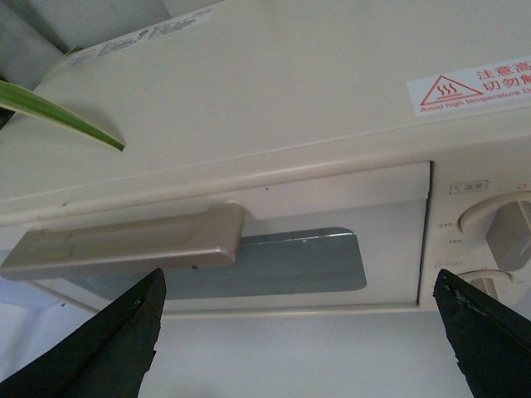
required lateral move for the knob at (506,227):
right
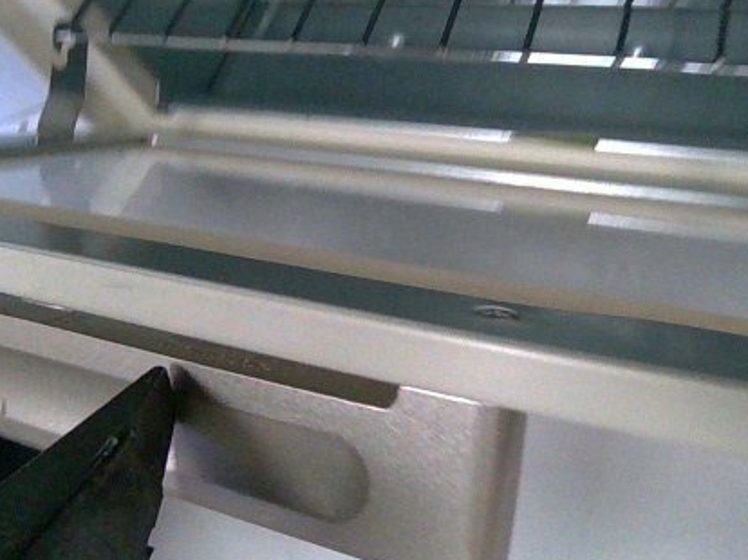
required lateral move for the bar handle at (239,420):
left
